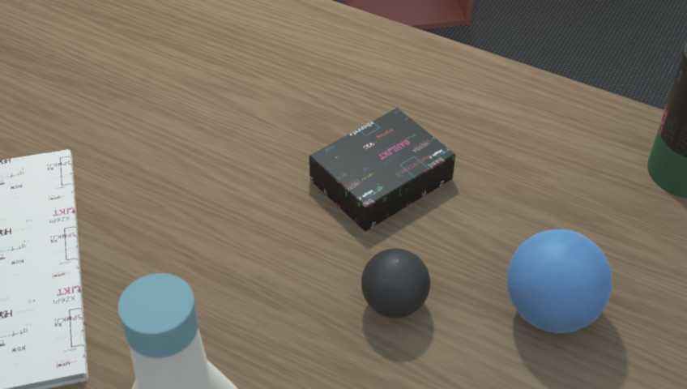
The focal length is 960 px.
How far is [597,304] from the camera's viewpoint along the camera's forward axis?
615mm

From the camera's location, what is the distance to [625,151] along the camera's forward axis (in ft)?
2.541

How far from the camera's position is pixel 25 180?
73.9cm

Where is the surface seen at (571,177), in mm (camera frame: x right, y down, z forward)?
(179, -13, 754)

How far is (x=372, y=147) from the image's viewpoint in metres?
0.737

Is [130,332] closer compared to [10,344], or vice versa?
[130,332]

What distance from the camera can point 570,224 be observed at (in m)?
0.721

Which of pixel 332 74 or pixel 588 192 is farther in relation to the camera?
pixel 332 74

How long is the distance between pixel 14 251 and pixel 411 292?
0.946 ft

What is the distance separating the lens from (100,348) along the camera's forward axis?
644 millimetres

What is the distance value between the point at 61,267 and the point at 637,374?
403mm

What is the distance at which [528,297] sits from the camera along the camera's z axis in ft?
2.027

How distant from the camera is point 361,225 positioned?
71.4 cm

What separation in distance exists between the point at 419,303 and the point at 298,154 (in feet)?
0.624

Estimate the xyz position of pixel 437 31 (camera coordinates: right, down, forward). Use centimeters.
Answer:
(21.2, -37.0, 217.0)

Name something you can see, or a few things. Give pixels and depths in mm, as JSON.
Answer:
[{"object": "ball", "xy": [395, 283], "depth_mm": 629}, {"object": "box", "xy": [381, 168], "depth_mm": 722}]

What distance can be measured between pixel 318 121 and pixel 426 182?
12.1 cm

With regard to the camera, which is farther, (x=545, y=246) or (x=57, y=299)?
(x=57, y=299)
